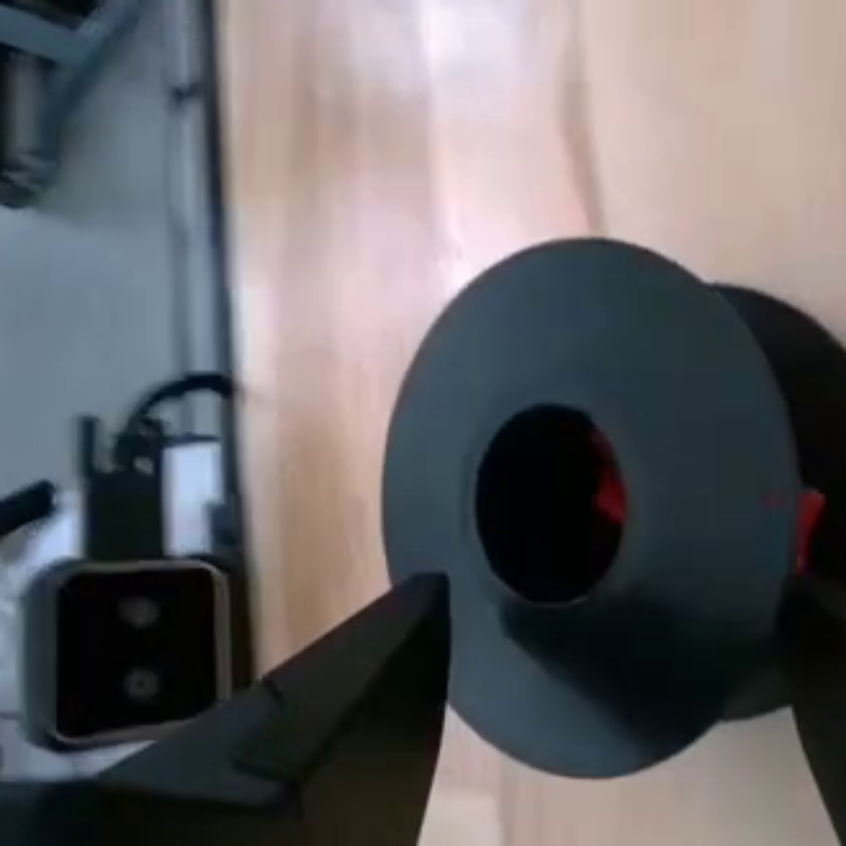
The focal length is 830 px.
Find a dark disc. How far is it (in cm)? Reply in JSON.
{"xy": [615, 615], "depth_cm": 9.8}
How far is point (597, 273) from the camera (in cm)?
10.1
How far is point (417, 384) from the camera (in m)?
0.121
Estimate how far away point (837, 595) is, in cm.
9.4
